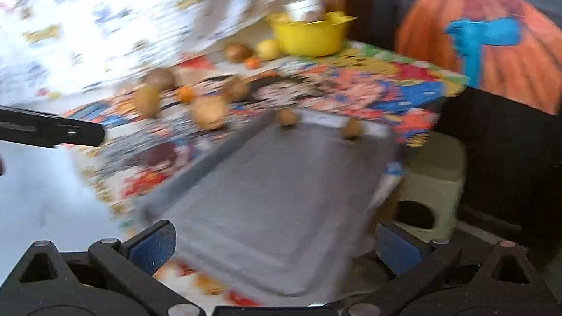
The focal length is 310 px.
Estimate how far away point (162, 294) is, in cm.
6.1
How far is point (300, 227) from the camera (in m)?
0.273
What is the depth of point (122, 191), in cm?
30.6
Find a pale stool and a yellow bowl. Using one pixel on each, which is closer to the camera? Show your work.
Pale stool: at (434, 178), depth ≈ 77.7 cm
Yellow bowl: at (320, 38), depth ≈ 69.4 cm
Depths: 69.4 < 77.7
Answer: yellow bowl
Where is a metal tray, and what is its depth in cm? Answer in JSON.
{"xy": [270, 211], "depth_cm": 29.4}
